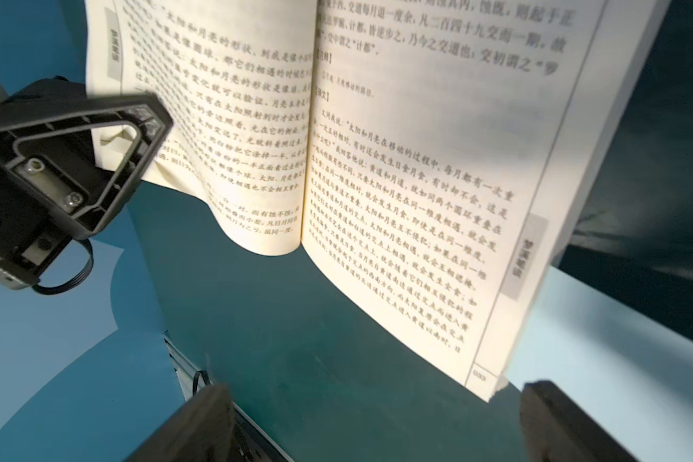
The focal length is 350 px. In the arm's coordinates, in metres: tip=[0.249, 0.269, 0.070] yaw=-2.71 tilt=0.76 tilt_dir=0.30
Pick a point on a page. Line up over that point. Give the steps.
Page: at (488, 24)
Where the gripper would land: (484, 317)
Gap right in the image ≈ -0.010 m
Gap up in the image ≈ 0.094 m
Image right, in the arm's axes = (cos(yaw), sin(yaw)) = (cos(-2.71), sin(-2.71)) = (-0.908, -0.418)
Image up, in the arm's axes = (-sin(yaw), cos(yaw)) = (0.418, -0.908)
Move = gap right × image right + gap up × image up = -0.010 × (-0.908, -0.418) + 0.094 × (0.418, -0.908) = (0.048, -0.081) m
Target = tip + move = (0.249, 0.269) + (0.048, -0.081) = (0.297, 0.188) m
Length of the move = √(0.048² + (-0.081)²) = 0.094 m
Lined up before moving (within 0.02 m)? 0.094 ≥ 0.02, so no
